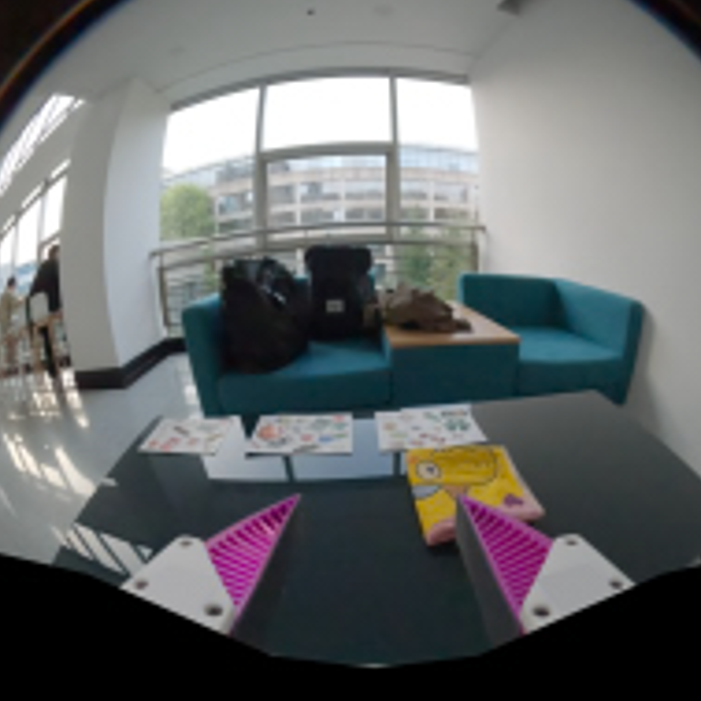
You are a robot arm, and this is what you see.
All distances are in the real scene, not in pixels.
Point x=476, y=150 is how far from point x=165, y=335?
3.55 m.
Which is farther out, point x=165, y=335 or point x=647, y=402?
Point x=165, y=335.
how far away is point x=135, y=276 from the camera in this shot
2.43 m.
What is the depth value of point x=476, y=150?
2.44 m.
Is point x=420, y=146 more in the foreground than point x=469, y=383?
No.
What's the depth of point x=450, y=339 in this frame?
1.02 m.
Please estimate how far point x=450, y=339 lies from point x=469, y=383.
0.17 m.
